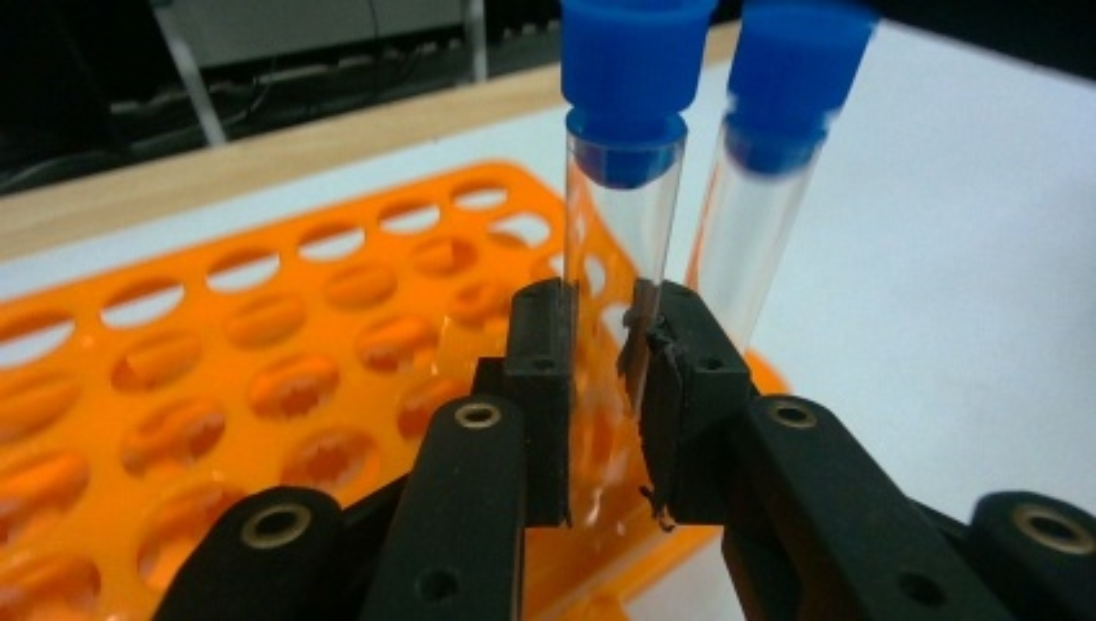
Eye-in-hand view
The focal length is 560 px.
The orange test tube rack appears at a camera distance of 110 mm.
